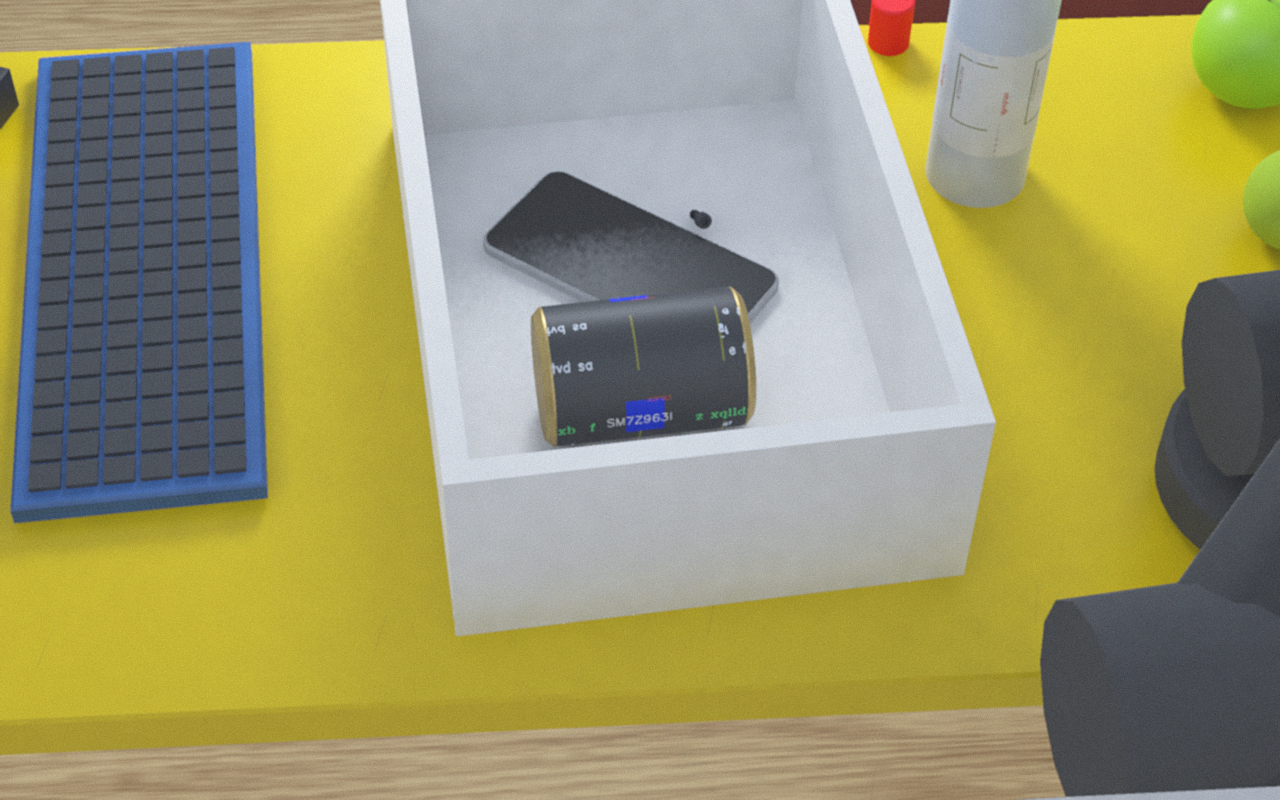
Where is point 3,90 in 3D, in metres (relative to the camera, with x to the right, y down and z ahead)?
(-0.383, -0.186, 1.322)

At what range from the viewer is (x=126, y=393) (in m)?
1.172

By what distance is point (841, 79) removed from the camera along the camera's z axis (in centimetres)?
121.7

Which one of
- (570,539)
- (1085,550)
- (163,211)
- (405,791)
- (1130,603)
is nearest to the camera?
(1130,603)

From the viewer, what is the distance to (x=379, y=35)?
266.2cm

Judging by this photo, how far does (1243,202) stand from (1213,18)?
13.0 cm

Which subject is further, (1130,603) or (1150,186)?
(1150,186)

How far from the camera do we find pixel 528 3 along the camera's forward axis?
1.267 m

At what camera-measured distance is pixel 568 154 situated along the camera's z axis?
1.320 m

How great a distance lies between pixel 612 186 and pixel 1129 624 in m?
0.547

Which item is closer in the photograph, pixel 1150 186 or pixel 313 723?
pixel 313 723

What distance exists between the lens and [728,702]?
1.083 meters

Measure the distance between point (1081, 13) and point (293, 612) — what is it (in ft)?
5.853

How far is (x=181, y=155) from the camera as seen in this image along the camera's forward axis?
1.294 meters

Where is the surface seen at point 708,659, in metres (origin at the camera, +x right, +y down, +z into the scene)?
(0.034, 0.128, 1.086)

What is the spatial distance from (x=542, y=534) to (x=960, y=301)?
331mm

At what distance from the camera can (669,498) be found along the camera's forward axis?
3.399 feet

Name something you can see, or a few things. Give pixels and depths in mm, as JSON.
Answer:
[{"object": "can", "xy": [643, 366], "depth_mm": 1122}, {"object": "phone", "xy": [615, 248], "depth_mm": 1257}]
